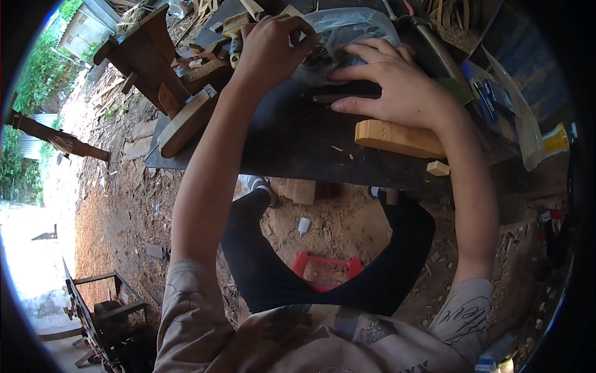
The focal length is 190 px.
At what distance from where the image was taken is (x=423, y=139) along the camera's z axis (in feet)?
0.58

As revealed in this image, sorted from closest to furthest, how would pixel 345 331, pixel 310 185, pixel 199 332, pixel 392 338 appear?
pixel 199 332 < pixel 392 338 < pixel 345 331 < pixel 310 185

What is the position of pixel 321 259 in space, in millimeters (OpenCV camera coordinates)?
(154, 394, 993)

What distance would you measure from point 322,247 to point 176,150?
904 mm

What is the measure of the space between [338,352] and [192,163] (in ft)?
1.04

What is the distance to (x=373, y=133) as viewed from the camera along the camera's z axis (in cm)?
18.8

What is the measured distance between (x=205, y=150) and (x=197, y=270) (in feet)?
0.49

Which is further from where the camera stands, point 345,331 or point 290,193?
point 290,193

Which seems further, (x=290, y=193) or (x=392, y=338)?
(x=290, y=193)

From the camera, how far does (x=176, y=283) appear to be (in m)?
0.18

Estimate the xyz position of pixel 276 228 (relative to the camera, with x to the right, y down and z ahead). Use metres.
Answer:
(-0.101, 0.233, 1.075)

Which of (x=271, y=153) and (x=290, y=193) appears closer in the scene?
(x=271, y=153)

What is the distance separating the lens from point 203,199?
20.5cm

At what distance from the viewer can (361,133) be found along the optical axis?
0.20 meters

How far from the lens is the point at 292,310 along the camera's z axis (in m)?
0.34

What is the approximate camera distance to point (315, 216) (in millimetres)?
1030

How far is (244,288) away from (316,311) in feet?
0.83

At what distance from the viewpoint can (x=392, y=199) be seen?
1.843ft

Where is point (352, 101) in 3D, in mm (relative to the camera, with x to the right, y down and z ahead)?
(68, -99, 197)

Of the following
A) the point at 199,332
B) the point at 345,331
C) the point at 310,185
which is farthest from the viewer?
the point at 310,185

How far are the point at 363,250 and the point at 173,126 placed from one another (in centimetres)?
100.3

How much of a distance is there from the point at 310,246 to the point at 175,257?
87.1 cm

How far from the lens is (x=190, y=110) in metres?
0.23
